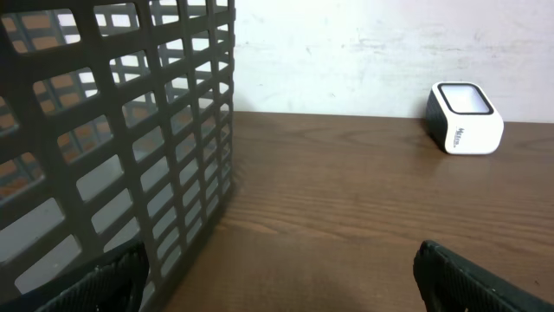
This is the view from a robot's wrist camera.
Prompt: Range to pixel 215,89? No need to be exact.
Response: Depth: 0.24 meters.

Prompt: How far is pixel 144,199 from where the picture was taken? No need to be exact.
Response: Estimated at 0.18 meters.

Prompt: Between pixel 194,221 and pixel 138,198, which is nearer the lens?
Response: pixel 138,198

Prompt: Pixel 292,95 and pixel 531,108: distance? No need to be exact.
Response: That's roughly 0.48 meters.

